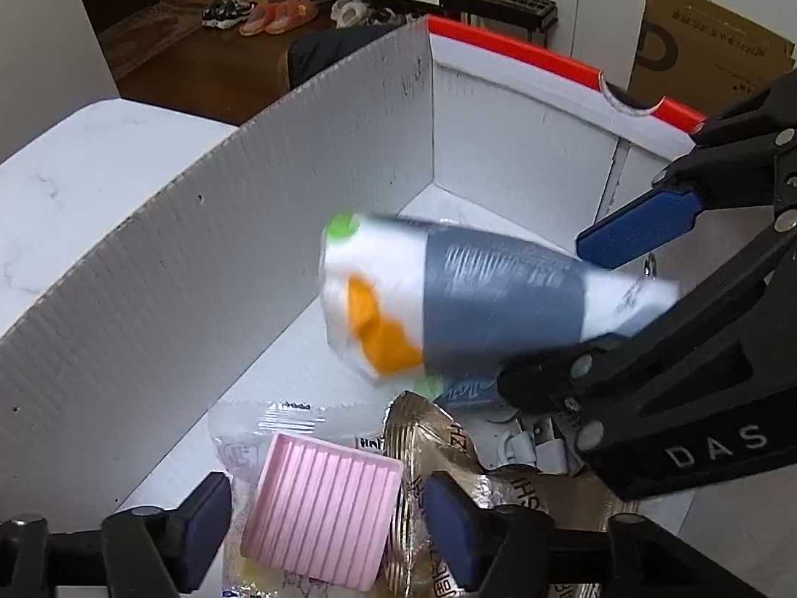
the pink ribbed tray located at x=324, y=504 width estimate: 0.042 metres.
